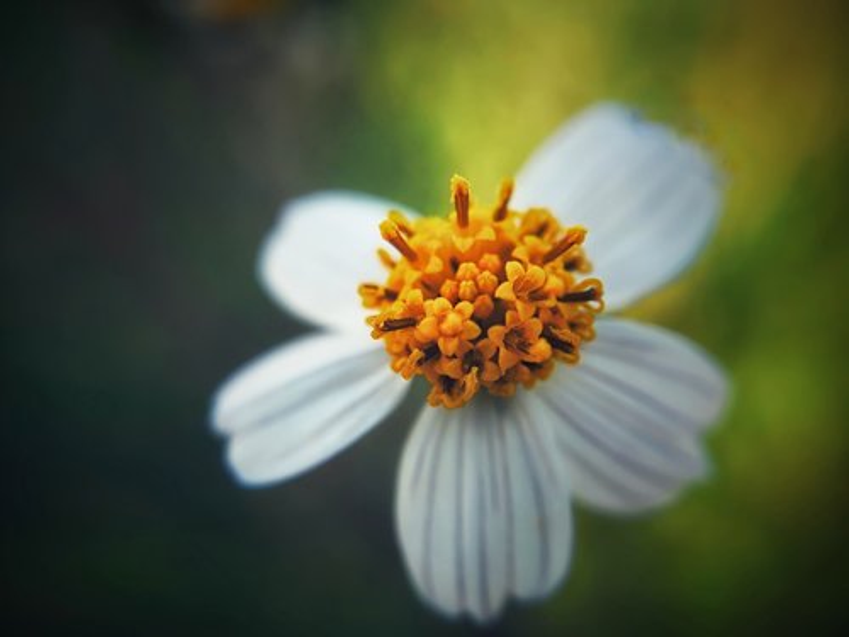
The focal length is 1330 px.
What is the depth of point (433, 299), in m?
0.060
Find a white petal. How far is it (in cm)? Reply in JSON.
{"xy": [483, 508], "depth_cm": 6.0}
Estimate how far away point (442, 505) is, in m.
0.060
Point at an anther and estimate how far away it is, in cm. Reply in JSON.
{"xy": [461, 199], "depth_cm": 6.1}
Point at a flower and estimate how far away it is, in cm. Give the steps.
Location: (493, 354)
Edge pixels: (243, 481), (717, 206)
Apparent size = sqrt((717 - 243)**2 + (481 - 206)**2) = 548 px
Actual size ~ 2.6 cm
Depth = focal length * actual size / apparent size = 1330 * 2.6 / 548 = 6.3 cm
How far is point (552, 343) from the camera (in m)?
0.060
